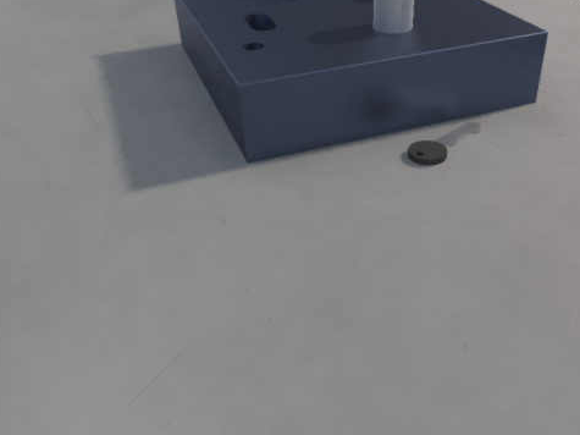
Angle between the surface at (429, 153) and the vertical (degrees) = 89
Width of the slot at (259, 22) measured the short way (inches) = 0.6
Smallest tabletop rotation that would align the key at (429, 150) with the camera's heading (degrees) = 44
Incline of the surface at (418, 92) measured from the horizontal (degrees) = 90
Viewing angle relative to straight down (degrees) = 55
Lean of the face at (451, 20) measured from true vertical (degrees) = 90
